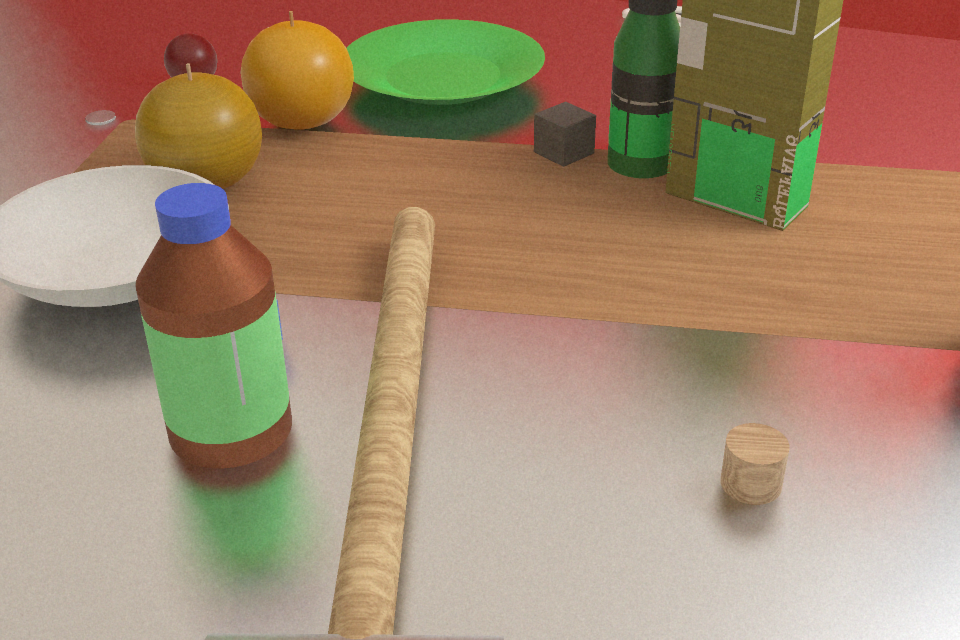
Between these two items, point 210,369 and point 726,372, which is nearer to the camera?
point 210,369

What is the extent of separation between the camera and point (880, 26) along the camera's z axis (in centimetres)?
113.4

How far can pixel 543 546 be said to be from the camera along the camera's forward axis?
50.3 centimetres

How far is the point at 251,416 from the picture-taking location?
53.5 centimetres

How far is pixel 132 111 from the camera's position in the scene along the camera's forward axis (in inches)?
34.14

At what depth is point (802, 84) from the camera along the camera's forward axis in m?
0.660

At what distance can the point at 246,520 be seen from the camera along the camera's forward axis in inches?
20.38

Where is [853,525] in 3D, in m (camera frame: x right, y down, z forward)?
(0.163, 0.090, 0.511)

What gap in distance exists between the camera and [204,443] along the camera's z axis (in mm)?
537

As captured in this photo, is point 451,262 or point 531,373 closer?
point 531,373

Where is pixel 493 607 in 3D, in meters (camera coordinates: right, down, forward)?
(0.005, 0.117, 0.475)

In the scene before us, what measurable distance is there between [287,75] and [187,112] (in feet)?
0.318

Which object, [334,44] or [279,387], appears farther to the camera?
[334,44]

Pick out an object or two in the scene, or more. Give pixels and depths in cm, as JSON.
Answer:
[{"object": "bowl", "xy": [84, 234], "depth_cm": 71.0}, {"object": "cylinder", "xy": [754, 463], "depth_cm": 50.8}]

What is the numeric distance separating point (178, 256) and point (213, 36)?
54.4cm

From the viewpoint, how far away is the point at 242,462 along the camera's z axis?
54.6cm

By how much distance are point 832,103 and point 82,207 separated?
1.747 ft

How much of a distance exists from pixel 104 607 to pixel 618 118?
44.6cm
